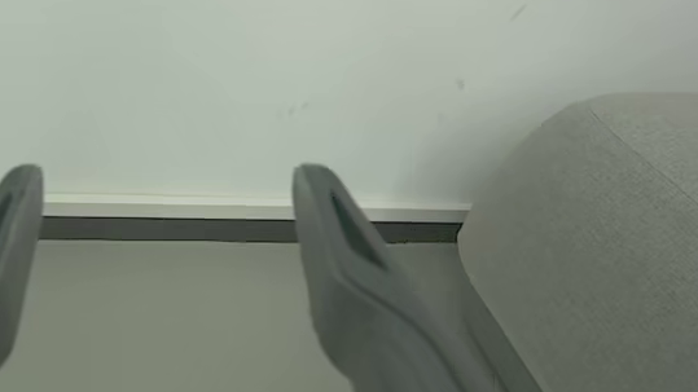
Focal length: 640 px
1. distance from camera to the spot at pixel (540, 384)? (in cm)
Approximately 66.6 cm.
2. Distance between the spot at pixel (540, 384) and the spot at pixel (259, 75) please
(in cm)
roughly 41.1 cm
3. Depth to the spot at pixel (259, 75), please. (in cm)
Roughly 68.7 cm from the viewpoint.
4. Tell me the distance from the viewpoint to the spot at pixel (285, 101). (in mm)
720 mm.
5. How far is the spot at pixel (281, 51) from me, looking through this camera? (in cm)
The spot at pixel (281, 51) sits about 67.6 cm away.
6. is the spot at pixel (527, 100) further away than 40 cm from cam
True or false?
True
